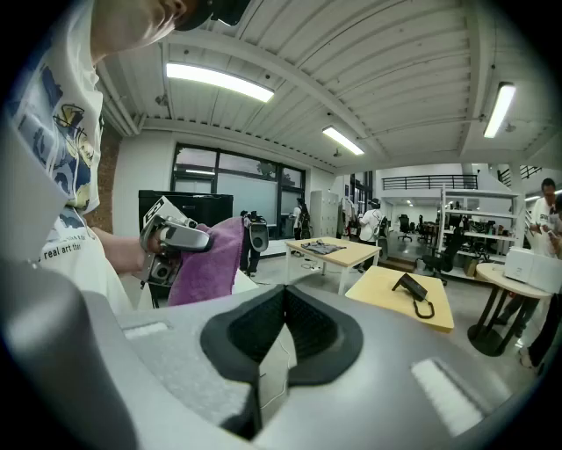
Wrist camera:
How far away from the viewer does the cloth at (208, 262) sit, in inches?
Approx. 5.6 inches.
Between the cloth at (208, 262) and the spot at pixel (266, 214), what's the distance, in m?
Approx. 3.072 meters.
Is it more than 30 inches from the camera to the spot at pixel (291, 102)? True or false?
True.
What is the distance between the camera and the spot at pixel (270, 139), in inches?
Approx. 99.8 inches.
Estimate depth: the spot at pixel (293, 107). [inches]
Approx. 62.1 inches.
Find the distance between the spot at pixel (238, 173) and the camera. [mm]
Approx. 2704 millimeters.
